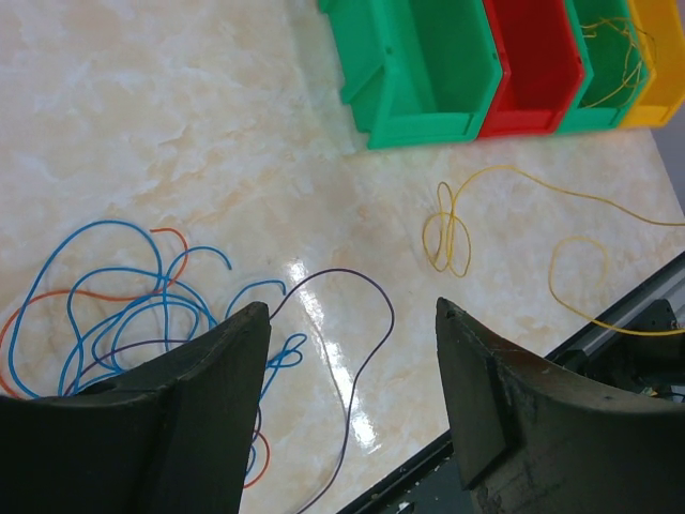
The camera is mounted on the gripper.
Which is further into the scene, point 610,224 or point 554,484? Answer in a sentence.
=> The farther one is point 610,224.
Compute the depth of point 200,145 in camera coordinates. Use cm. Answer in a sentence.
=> I'd say 31.5 centimetres.
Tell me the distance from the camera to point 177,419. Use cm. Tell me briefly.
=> 7.3 centimetres or so.
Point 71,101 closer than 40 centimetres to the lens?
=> yes
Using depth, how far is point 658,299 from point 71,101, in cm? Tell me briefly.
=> Just about 66.7 centimetres.
